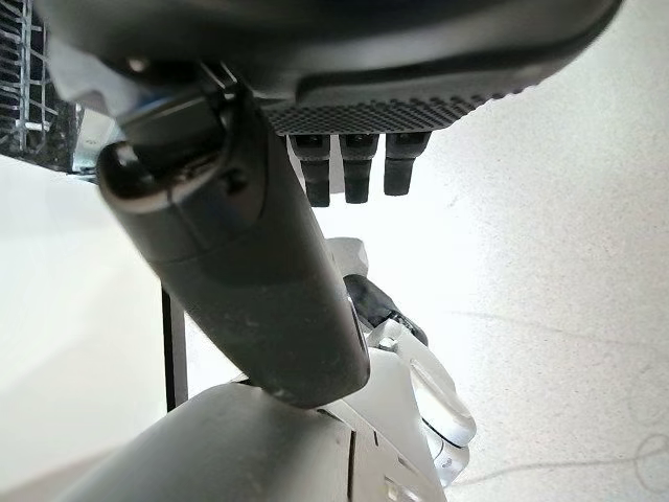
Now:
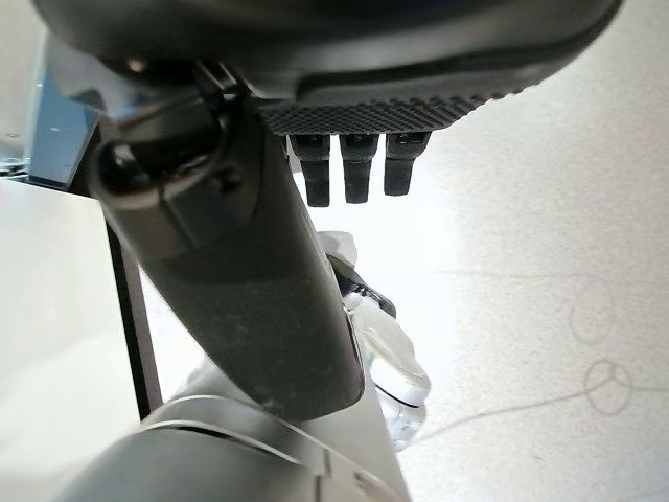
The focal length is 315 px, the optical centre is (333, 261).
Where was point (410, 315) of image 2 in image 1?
[439, 349]
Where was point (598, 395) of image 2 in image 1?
[631, 458]
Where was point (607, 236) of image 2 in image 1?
[658, 292]
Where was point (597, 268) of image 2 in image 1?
[644, 324]
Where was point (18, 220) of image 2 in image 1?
[76, 216]
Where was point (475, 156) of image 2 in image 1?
[523, 194]
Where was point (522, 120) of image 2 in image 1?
[577, 163]
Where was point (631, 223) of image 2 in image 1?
out of view
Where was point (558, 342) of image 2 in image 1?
[595, 397]
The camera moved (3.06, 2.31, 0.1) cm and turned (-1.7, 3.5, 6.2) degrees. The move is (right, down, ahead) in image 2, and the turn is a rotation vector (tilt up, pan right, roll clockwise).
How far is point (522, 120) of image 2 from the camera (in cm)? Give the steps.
Match in image 1: (577, 163)
Lens distortion: small
Without the rotation = (577, 163) rotated by (1.7, -3.5, -6.2) degrees = (538, 133)
Disparity in x = 538 − 522 = 16 px
Pixels from centre = 538 − 333 = 205 px
Depth = (focal length × move right − pixels from centre × move ahead) ÷ disparity = (315 × 3.06 − 205 × 0.1) ÷ 16 = (963.9 − 20.5) ÷ 16 = 943.4 ÷ 16 = 59.0 cm
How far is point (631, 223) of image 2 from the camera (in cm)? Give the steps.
Match in image 1: out of view, so can't triangulate
Estimated depth ≈ 57.5 cm
